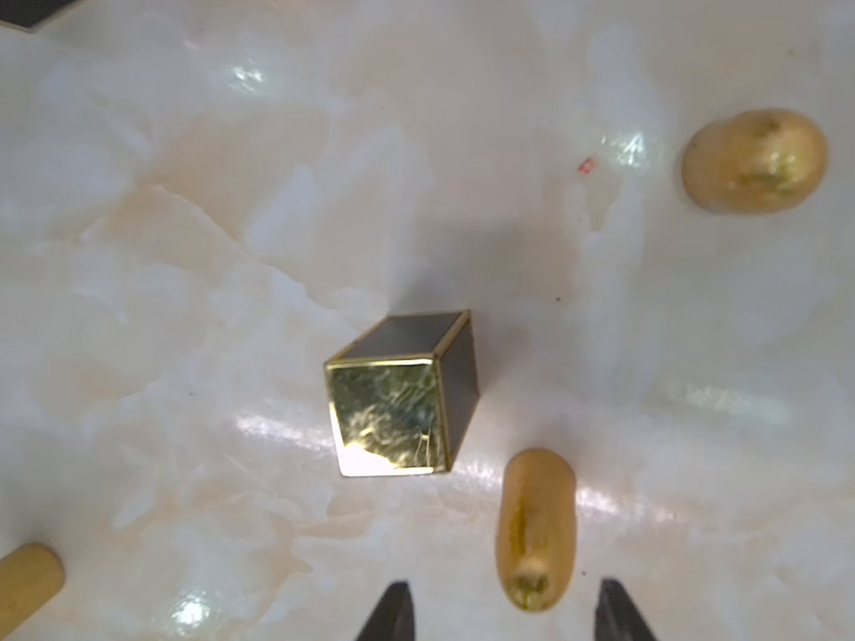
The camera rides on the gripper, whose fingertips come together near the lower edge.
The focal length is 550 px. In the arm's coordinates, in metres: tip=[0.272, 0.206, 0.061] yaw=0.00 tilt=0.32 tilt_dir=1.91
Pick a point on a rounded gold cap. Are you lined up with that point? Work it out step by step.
Rounded gold cap: pixel (536, 530)
Going straight down, the gripper lands at: (514, 568)
Error right in the picture ~ 0.004 m
Error up in the picture ~ 0.005 m
Picture right, in the arm's axes = (cos(yaw), sin(yaw)) = (cos(0.00), sin(0.00)) = (1.000, 0.000)
Picture up, in the arm's axes = (-sin(yaw), cos(yaw)) = (0.000, 1.000)
Move = error right * picture right + error up * picture up = 0.004 * (1.000, 0.000) + 0.005 * (0.000, 1.000) = (0.004, 0.005) m
Target = tip + move = (0.272, 0.206) + (0.004, 0.005) = (0.276, 0.211) m
Length of the move = sqrt(0.004**2 + 0.005**2) = 0.006 m
Lined up (within 0.02 m)? 0.006 < 0.02, so yes
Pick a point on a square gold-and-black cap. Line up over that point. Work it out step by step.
Square gold-and-black cap: pixel (401, 395)
Going straight down, the gripper lands at: (514, 568)
Error right in the picture ~ -0.021 m
Error up in the picture ~ 0.033 m
Picture right, in the arm's axes = (cos(yaw), sin(yaw)) = (cos(0.00), sin(0.00)) = (1.000, 0.000)
Picture up, in the arm's axes = (-sin(yaw), cos(yaw)) = (0.000, 1.000)
Move = error right * picture right + error up * picture up = -0.021 * (1.000, 0.000) + 0.033 * (0.000, 1.000) = (-0.021, 0.033) m
Target = tip + move = (0.272, 0.206) + (-0.021, 0.033) = (0.251, 0.239) m
Length of the move = sqrt((-0.021)**2 + 0.033**2) = 0.039 m
Already lined up (within 0.02 m)? 0.039 >= 0.02, so no
